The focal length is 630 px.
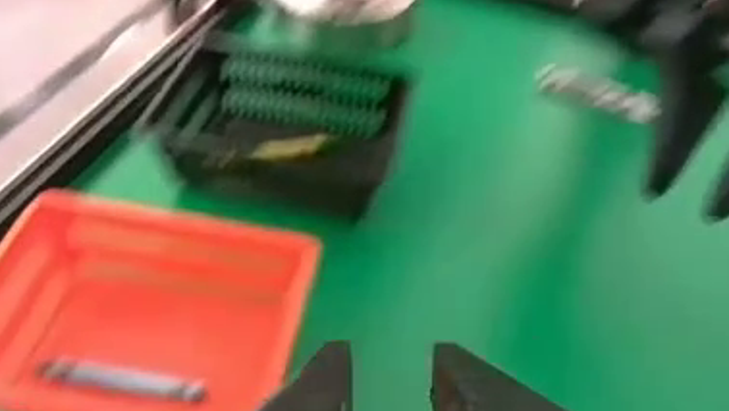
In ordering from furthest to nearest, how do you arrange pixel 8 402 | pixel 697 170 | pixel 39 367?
1. pixel 697 170
2. pixel 39 367
3. pixel 8 402

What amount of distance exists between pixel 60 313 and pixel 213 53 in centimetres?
21.3

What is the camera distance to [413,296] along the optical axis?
0.37 metres

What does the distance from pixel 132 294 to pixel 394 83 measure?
223mm

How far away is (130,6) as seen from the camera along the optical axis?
2.32 metres

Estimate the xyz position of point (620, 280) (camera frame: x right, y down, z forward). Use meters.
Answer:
(0.158, 0.047, 0.392)

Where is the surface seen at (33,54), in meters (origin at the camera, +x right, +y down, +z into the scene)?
(-1.101, -0.498, 2.070)

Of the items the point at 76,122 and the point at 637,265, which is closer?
the point at 637,265

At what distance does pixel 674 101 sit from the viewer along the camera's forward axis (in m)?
0.32

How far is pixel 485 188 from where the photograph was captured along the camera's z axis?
1.457 feet

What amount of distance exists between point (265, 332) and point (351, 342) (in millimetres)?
49

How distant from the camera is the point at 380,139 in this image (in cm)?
46.3

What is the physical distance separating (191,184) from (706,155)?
1.256 feet

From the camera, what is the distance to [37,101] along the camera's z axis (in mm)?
1897

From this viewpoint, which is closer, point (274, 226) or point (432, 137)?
point (274, 226)

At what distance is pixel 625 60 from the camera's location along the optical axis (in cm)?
57.6

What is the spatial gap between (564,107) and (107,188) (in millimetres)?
356

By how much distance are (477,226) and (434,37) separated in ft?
0.77

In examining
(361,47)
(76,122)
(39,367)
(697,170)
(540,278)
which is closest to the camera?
(39,367)

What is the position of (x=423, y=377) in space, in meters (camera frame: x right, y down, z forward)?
(0.031, 0.093, 0.333)

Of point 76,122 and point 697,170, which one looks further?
point 697,170

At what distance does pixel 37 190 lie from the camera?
0.39 metres

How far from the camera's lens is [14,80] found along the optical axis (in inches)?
77.46
